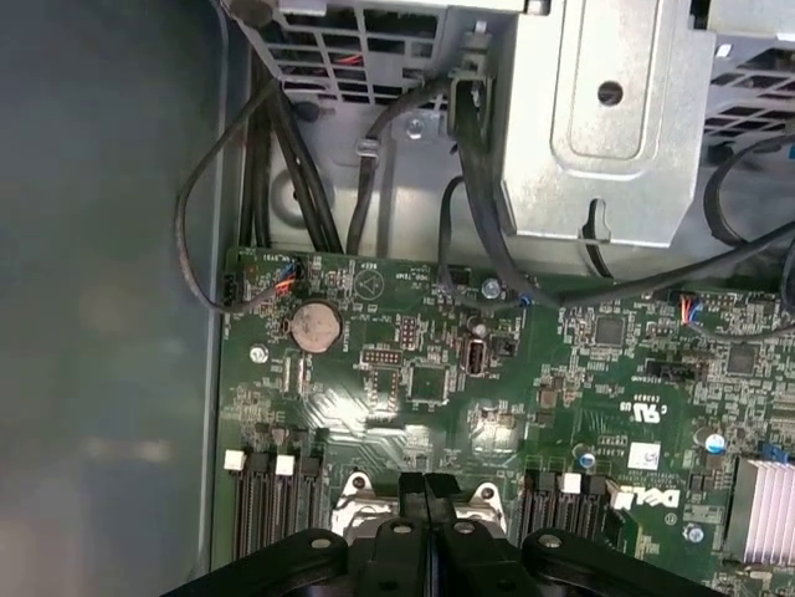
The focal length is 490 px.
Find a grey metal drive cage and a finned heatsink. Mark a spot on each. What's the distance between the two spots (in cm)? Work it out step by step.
Grey metal drive cage: pixel (608, 112), depth ≈ 11.9 cm
Finned heatsink: pixel (764, 505), depth ≈ 20.5 cm
Offset in the image plane ≈ 16.7 cm
Depth offset = 20.5 - 11.9 = 8.6 cm
Straight-line distance = sqrt(offset in the image plane^2 + depth offset^2) = sqrt(16.7^2 + 8.6^2) = 18.8 cm
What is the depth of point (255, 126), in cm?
21.4
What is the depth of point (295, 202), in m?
0.217
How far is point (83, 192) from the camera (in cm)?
11.2
